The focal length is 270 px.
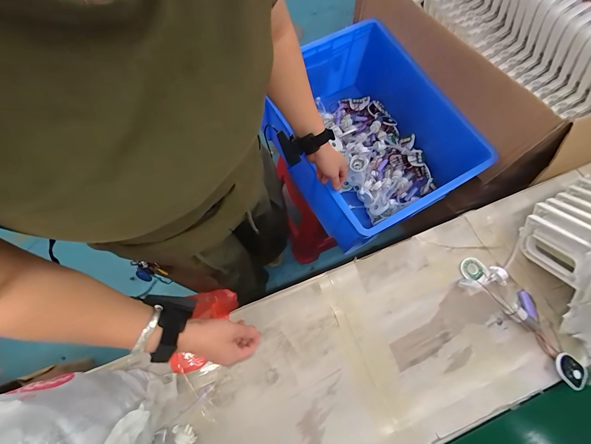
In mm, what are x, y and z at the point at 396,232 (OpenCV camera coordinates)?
(462, 48, 1256)

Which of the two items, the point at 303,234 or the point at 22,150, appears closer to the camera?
the point at 22,150

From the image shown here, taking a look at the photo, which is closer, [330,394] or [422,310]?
[330,394]

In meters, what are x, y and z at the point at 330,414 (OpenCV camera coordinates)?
(0.062, 0.345, 0.491)

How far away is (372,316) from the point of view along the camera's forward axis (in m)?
0.55

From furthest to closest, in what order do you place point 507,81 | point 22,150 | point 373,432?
1. point 507,81
2. point 373,432
3. point 22,150

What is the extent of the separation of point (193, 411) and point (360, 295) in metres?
0.37

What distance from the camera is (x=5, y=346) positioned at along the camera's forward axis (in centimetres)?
125.4

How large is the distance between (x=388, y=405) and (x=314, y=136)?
1.659 ft

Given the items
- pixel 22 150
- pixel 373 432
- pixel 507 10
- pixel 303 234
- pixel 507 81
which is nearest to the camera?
pixel 22 150

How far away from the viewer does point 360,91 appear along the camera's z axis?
93.9cm

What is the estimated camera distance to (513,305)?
53.0cm

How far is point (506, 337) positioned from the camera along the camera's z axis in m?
0.54

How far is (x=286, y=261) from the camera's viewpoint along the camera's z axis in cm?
129.1

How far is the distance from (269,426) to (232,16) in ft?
1.94

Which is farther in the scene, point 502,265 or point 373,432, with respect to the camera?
point 502,265

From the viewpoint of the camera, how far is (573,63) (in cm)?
71.7

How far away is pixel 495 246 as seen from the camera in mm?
586

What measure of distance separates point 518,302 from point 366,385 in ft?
1.13

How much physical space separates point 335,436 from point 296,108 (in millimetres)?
579

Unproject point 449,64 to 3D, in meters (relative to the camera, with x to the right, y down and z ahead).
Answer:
(0.365, -0.371, 0.647)

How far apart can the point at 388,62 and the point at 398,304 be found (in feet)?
2.22

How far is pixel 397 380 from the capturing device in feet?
1.68
